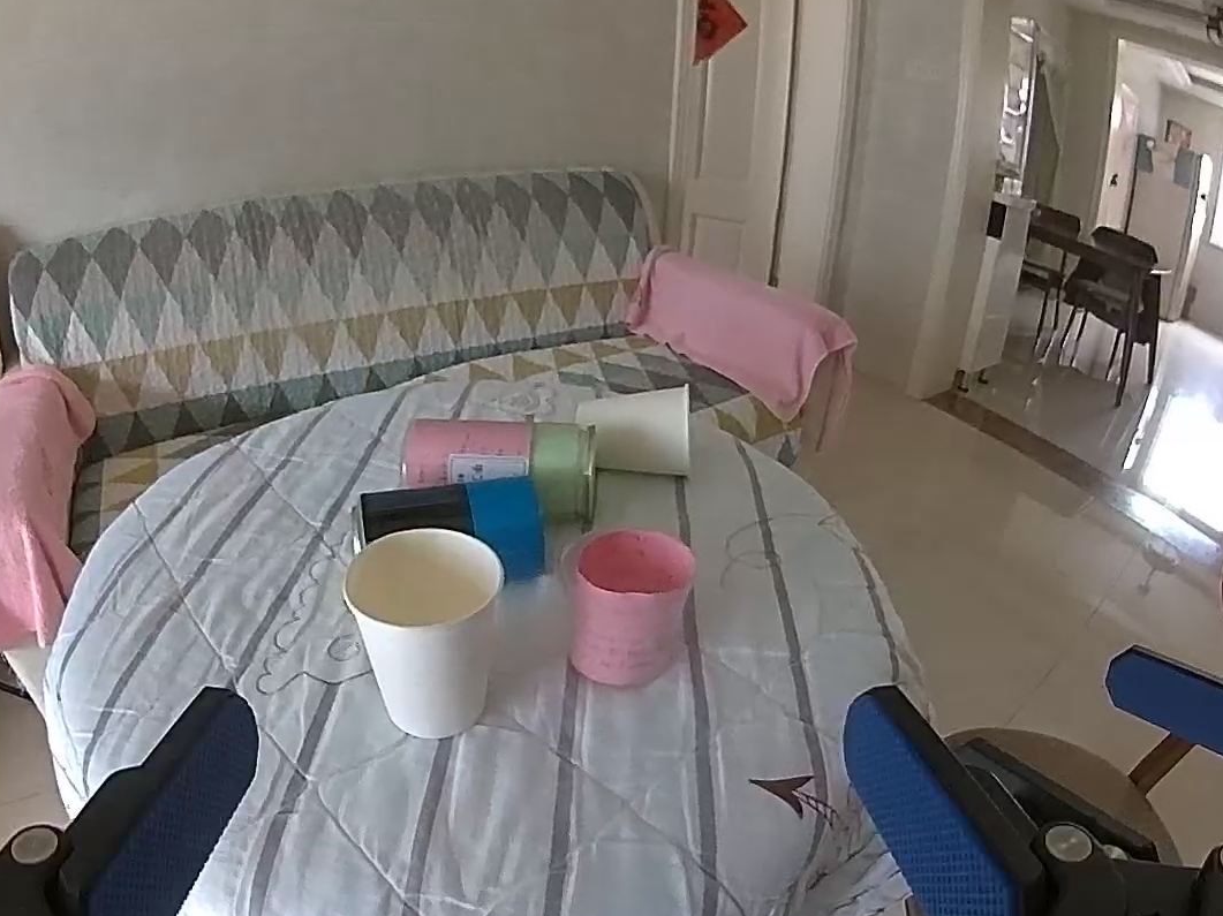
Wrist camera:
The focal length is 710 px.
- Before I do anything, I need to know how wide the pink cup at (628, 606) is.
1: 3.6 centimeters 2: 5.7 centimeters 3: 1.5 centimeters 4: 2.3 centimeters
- 2
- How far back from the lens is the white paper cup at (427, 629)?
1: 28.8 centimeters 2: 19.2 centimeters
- 1
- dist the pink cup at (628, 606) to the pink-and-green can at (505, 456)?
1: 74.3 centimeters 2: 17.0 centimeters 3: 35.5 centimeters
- 2
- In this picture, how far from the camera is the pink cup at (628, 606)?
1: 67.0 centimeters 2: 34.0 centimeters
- 2
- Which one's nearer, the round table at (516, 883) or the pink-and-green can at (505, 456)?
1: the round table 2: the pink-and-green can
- 1
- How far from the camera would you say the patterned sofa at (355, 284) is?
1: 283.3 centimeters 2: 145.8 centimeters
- 2
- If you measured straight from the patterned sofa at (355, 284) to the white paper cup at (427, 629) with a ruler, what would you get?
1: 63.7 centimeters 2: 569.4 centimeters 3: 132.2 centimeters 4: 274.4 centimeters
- 3
